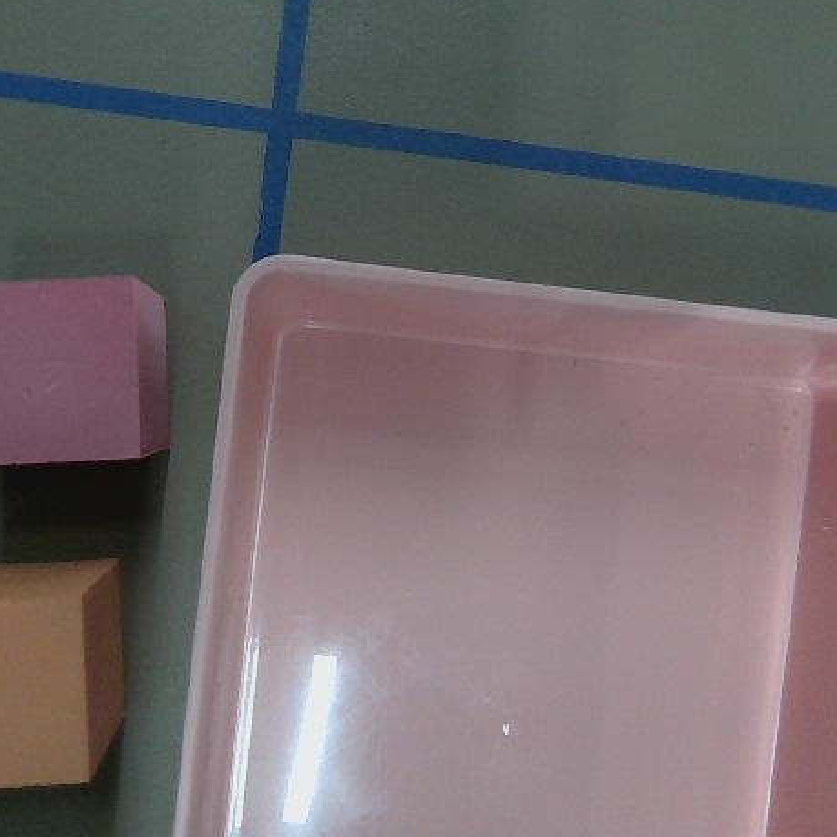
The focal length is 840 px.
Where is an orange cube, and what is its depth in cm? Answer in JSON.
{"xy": [8, 650], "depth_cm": 27.2}
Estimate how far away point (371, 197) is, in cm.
34.2
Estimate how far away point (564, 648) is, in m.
0.347
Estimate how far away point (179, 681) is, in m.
0.339
